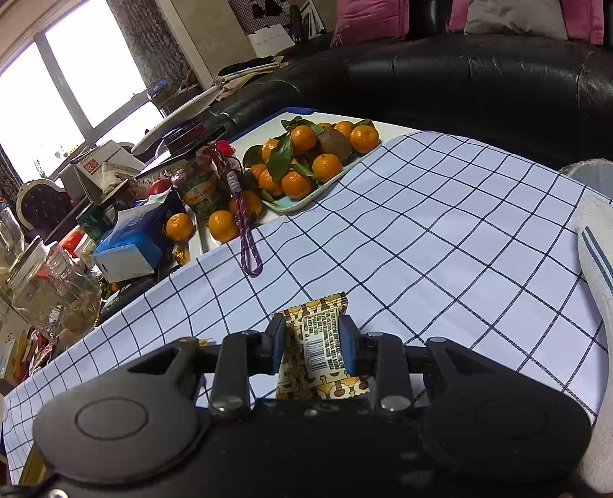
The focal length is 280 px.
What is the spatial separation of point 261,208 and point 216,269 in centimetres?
10.5

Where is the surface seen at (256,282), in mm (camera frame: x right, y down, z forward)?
(-58, 32, 284)

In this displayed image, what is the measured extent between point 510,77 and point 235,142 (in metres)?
0.72

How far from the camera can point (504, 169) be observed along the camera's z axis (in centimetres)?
25.5

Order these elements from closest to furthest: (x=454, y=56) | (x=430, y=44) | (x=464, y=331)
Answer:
(x=464, y=331) → (x=454, y=56) → (x=430, y=44)

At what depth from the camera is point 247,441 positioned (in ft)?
0.15

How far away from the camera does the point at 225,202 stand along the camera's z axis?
409 mm

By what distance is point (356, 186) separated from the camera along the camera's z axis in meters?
0.34

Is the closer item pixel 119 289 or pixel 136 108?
pixel 119 289

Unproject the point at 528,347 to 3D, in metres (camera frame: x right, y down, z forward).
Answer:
(0.133, 0.060, 0.133)

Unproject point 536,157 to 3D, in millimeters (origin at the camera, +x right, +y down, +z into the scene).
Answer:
(454, -191, 429)

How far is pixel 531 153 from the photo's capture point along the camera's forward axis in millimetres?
438

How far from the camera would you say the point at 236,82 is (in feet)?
4.38

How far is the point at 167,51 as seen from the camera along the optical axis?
163.9 centimetres

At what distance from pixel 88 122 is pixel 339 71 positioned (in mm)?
2402

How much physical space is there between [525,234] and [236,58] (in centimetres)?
191.8

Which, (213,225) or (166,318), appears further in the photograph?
(213,225)

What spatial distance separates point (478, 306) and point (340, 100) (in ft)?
3.02

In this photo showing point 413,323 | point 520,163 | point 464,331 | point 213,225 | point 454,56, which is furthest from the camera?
point 454,56

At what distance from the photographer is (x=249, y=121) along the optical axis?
33.45 inches

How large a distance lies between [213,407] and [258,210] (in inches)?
12.91

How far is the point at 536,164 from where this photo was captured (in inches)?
9.33

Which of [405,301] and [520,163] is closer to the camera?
[405,301]
